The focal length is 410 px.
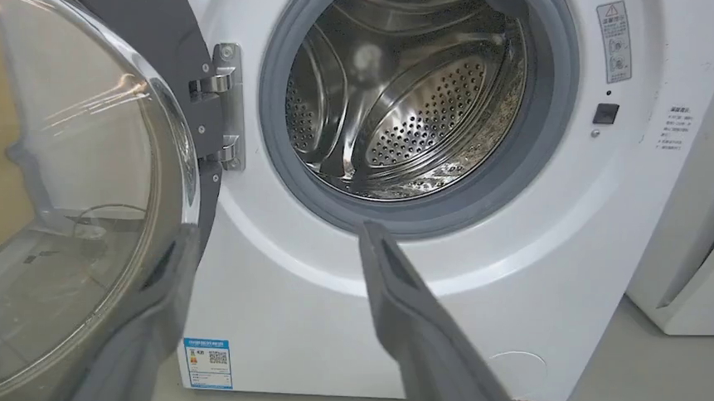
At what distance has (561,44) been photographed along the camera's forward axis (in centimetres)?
44.1

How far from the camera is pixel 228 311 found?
21.24 inches

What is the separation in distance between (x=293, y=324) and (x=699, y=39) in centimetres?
54.7

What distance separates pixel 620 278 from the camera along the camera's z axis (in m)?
0.565

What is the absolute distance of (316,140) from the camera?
84.5cm

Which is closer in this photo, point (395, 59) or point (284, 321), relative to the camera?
point (284, 321)

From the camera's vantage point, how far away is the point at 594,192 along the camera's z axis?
1.705 feet

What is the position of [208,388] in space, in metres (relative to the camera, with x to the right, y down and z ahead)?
(-0.237, 0.303, 0.612)

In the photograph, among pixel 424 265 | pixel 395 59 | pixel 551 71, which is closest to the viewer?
pixel 551 71

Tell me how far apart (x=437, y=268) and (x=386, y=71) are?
1.406 ft

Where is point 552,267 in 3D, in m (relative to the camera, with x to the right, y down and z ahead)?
(0.240, 0.084, 0.547)

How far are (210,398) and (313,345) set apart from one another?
0.220m

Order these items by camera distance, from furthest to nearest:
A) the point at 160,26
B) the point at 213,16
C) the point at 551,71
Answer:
the point at 551,71, the point at 213,16, the point at 160,26

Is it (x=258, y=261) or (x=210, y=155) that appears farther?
(x=258, y=261)

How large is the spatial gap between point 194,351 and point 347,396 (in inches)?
10.21

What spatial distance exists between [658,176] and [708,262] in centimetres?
44.5

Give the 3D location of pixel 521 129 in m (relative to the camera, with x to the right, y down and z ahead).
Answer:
(0.187, -0.082, 0.508)

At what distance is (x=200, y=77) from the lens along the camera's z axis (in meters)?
0.365

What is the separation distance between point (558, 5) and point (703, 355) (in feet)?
2.607

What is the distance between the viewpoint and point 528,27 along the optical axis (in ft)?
1.478

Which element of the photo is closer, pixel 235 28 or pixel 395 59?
pixel 235 28

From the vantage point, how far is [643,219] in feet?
1.728

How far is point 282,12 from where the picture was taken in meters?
0.407
